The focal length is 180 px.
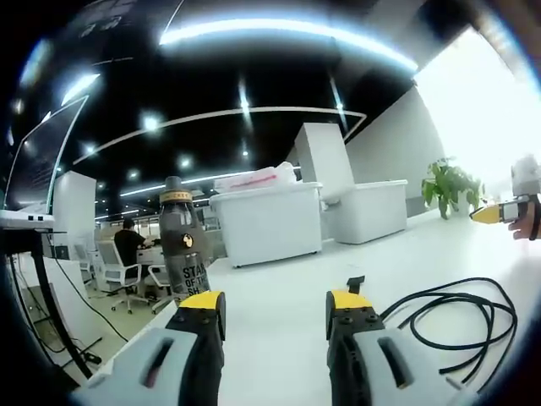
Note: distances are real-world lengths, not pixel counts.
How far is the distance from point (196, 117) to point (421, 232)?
116.37 inches

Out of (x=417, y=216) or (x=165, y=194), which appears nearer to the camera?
(x=165, y=194)

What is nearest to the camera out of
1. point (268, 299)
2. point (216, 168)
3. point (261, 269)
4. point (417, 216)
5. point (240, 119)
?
point (268, 299)

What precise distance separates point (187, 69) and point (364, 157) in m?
3.757

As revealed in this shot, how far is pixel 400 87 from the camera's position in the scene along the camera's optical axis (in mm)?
1939

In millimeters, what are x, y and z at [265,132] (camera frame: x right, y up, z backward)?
(-234, 1589, -3619)

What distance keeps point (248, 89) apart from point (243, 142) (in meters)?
1.641

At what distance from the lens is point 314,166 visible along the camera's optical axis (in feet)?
9.283

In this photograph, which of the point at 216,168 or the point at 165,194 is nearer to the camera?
the point at 165,194

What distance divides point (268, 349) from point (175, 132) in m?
3.693

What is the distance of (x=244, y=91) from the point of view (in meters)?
2.300

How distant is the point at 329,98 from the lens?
103.32 inches

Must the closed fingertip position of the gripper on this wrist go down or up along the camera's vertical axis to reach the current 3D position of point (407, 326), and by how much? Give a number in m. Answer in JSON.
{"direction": "down", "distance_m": 0.083}

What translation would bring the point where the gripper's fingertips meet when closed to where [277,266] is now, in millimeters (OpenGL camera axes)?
(6, -152, -456)

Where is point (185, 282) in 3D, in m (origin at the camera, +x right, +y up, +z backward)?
(-0.142, -0.120, -0.233)

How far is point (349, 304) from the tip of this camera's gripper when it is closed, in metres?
0.060

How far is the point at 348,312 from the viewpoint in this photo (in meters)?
0.078

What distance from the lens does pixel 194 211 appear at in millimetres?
294

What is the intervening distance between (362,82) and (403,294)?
3.119 metres

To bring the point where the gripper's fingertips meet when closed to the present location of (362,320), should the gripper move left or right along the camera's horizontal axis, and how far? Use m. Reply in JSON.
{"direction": "right", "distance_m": 0.045}

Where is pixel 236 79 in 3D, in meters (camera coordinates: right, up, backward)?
(-0.576, 1.796, -2.032)

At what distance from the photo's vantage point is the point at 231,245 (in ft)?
2.011

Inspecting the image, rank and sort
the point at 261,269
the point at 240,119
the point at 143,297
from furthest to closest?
the point at 240,119 > the point at 143,297 > the point at 261,269

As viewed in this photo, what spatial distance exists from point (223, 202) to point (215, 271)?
25.6 cm

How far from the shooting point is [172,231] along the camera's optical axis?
240 mm

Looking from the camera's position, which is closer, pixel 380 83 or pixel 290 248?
pixel 290 248

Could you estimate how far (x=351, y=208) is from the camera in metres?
0.658
